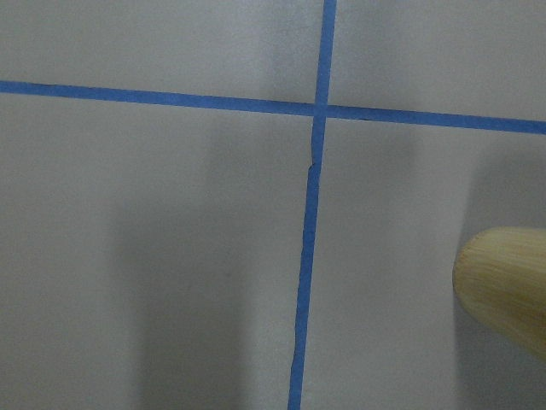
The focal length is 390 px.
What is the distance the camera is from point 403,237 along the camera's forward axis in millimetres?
318

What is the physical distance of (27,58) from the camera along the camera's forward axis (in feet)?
1.067

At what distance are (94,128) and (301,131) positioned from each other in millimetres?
170

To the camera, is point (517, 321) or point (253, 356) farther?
point (253, 356)

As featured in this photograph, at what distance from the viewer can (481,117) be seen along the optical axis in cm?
31.4

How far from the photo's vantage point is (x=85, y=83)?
324 mm

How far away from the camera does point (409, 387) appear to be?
319 mm

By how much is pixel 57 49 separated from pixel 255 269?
24.3cm

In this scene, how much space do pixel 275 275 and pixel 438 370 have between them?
0.497 ft

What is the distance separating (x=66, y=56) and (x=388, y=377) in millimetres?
372

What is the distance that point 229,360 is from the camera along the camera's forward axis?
324 mm

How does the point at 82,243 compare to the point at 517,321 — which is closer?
the point at 517,321

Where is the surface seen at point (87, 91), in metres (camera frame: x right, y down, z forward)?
(-0.153, -0.092, 0.324)

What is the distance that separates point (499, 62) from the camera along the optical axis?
31.4 centimetres

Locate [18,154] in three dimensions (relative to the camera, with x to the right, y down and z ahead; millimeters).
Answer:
(-212, -41, 326)

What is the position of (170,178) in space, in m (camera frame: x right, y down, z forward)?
(-0.085, -0.020, 0.323)

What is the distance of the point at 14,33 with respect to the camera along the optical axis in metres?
0.326

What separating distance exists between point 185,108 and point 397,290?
0.227m

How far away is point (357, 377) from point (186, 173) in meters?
0.217

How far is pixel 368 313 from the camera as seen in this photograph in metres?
0.320
